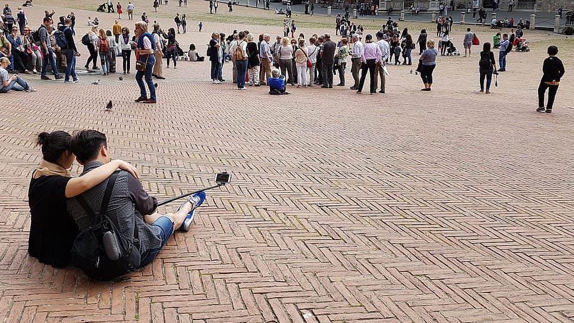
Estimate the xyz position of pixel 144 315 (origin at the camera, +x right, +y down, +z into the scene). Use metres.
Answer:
(-0.98, 1.05, 4.18)

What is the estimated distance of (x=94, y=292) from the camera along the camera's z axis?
14.7ft

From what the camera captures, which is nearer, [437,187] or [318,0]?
[437,187]

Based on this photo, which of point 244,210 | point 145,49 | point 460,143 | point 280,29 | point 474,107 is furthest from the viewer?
point 280,29

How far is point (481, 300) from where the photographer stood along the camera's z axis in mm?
4599

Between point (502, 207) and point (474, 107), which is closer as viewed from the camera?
point (502, 207)

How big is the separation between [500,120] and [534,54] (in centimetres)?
2206

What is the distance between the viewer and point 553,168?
8946 millimetres

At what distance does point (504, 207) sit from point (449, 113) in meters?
7.66

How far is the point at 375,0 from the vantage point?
2603 inches

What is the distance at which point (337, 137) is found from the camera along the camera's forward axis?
418 inches

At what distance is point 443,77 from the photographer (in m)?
23.7

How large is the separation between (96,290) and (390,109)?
1089 centimetres

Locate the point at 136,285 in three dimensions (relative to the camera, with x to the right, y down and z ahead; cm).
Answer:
(-114, 94, 460)

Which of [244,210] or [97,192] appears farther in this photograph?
[244,210]

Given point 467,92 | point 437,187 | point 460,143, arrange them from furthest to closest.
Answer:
1. point 467,92
2. point 460,143
3. point 437,187

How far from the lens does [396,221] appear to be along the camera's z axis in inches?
246

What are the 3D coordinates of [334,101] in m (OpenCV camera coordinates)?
(1.20, -1.52, 15.43)

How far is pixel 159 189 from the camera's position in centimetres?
699

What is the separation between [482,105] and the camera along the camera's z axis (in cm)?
1587

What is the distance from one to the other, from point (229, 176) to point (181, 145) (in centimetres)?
322

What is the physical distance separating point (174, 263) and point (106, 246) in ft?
2.76

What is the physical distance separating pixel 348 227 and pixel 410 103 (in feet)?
33.6
